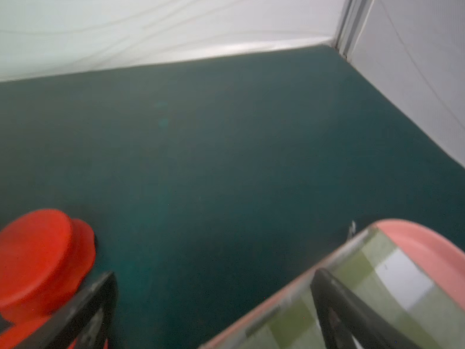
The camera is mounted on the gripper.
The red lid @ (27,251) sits 137 mm from the gripper's fingertips.
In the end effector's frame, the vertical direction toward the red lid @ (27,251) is down.
